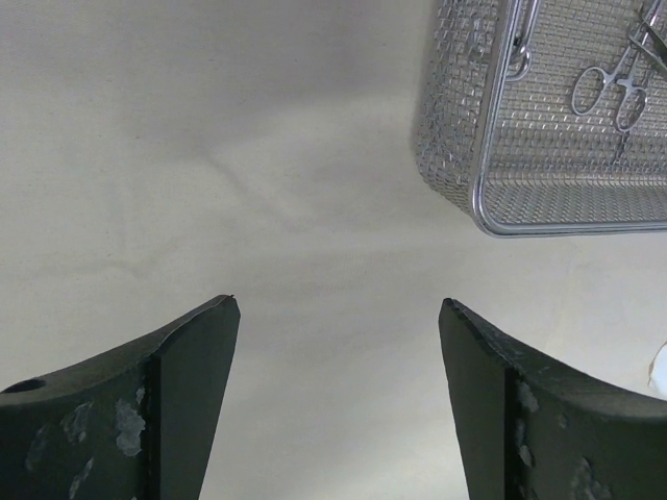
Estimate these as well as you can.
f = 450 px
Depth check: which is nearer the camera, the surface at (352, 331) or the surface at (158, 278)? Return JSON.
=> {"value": "surface at (158, 278)"}
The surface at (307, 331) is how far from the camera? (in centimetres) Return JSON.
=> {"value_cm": 27.8}
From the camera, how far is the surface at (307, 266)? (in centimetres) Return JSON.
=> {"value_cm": 25.7}
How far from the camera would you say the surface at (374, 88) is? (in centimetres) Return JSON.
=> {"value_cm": 22.4}
